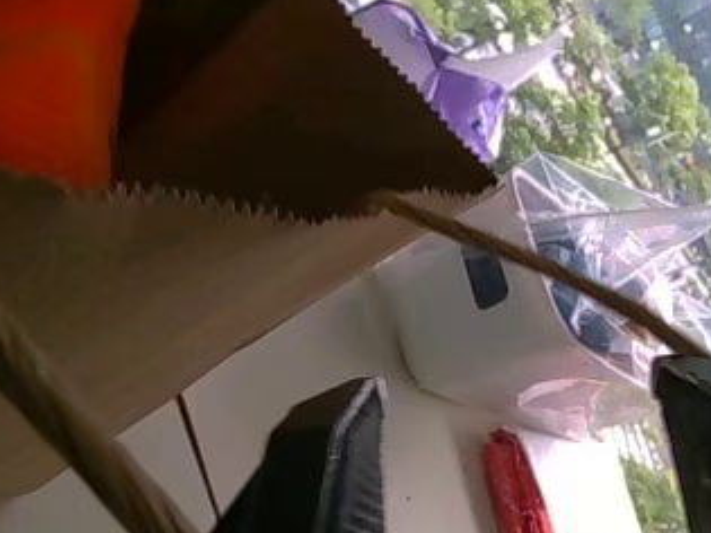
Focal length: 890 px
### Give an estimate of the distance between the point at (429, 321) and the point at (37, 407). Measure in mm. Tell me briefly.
I get 401 mm.

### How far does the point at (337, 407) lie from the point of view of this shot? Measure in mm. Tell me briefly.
Estimated at 92 mm.

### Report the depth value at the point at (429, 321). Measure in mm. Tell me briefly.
Roughly 458 mm.

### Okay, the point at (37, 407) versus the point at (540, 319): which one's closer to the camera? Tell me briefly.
The point at (37, 407) is nearer.

